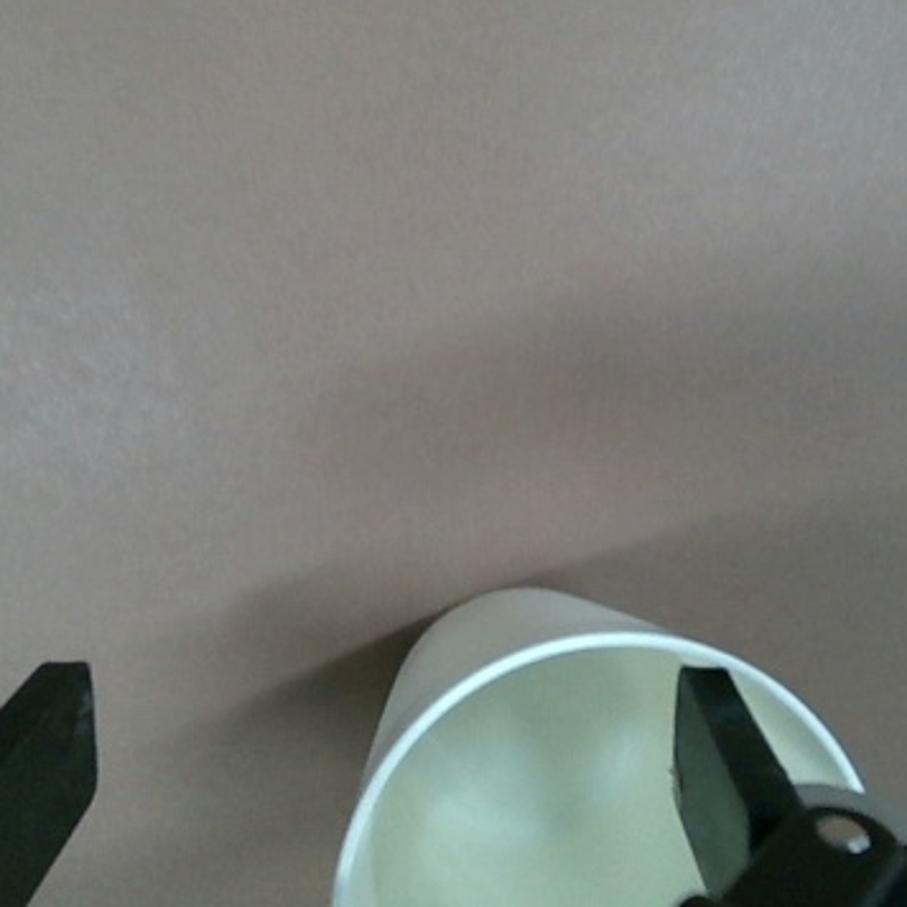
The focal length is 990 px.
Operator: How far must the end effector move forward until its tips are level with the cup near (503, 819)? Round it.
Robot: 4 centimetres or so.
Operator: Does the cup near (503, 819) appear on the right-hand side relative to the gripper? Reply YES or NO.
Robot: YES
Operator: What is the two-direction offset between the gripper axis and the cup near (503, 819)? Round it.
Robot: The gripper should go 2 centimetres to the right and 4 centimetres down.
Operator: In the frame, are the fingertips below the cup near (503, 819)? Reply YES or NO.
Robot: NO.
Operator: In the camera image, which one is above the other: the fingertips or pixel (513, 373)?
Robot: Pixel (513, 373) appears above the fingertips in the camera image.
